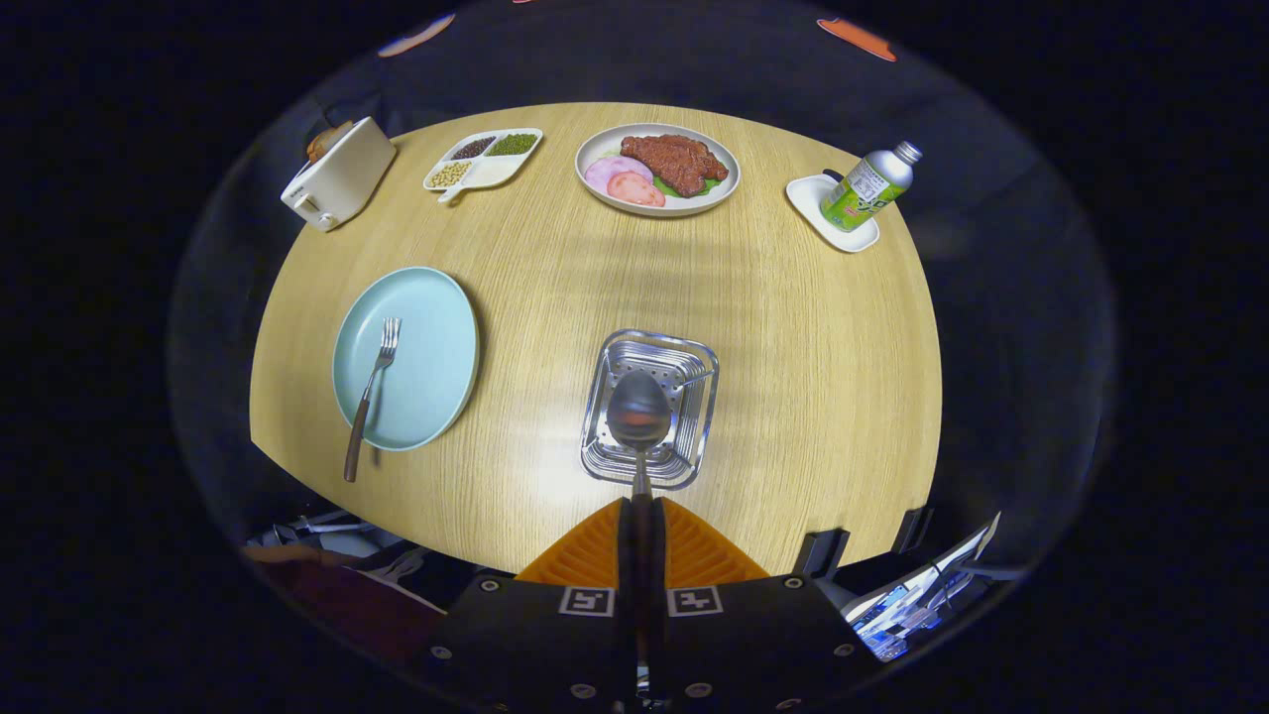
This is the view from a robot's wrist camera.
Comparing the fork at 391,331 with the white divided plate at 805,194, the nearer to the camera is the fork.
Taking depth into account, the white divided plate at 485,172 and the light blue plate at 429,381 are 314 mm apart.
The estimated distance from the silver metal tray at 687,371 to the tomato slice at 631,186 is 244 mm.
